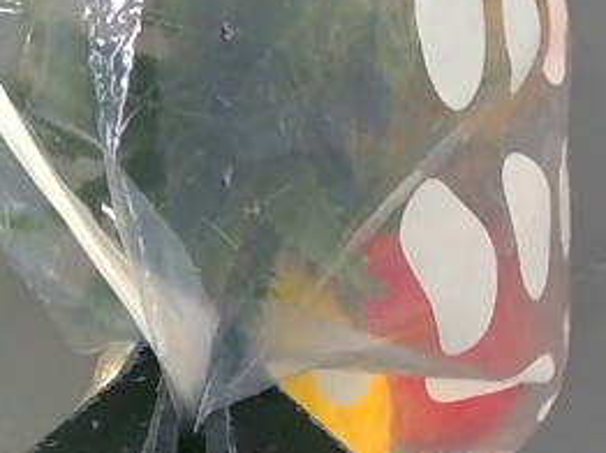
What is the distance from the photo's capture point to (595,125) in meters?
0.379

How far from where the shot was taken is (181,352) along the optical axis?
0.114 m

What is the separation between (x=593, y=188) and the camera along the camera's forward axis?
1.224ft

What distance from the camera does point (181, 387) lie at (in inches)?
4.10
